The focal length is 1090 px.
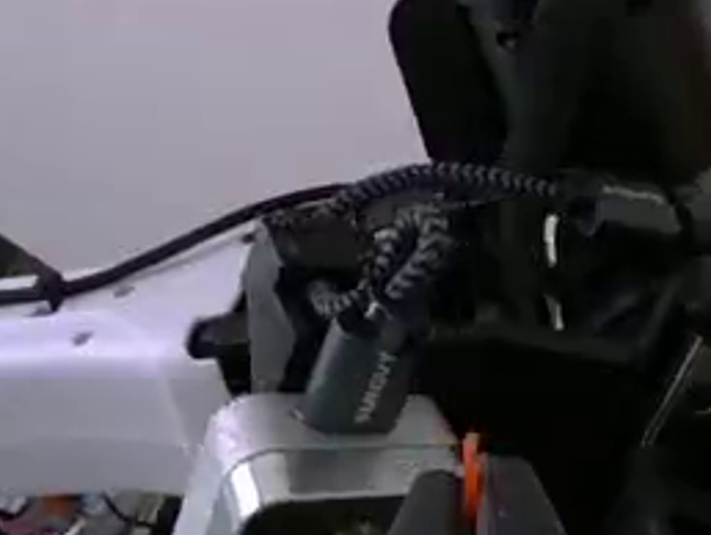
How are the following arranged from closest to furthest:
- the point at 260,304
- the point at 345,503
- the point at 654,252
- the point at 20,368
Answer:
1. the point at 345,503
2. the point at 260,304
3. the point at 654,252
4. the point at 20,368

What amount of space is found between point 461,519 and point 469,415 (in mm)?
106

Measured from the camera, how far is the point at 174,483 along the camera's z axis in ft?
0.98

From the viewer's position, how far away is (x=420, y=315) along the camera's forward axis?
16.1 cm

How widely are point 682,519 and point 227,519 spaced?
0.220 ft

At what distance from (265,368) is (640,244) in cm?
7.8

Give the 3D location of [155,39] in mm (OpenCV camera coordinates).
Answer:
(-145, -167, 796)

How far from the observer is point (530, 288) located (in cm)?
20.2

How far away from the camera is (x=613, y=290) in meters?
0.21

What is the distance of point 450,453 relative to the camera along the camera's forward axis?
0.579ft

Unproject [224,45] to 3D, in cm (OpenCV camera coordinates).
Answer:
(-9.5, -16.3, 79.5)

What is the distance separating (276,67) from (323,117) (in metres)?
0.05

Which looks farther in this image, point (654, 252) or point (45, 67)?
point (45, 67)

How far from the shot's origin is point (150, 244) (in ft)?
2.81

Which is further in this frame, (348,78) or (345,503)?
(348,78)

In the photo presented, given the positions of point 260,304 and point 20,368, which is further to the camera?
point 20,368

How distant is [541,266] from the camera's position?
0.697ft

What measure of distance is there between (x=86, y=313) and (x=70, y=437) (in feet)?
0.11

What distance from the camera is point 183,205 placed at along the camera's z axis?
2.768ft

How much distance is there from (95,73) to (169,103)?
0.06m

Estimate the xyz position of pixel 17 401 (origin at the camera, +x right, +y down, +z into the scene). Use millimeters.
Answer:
(-88, 34, 302)

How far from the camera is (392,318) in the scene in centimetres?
16.0

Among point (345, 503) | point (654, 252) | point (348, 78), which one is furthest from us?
point (348, 78)
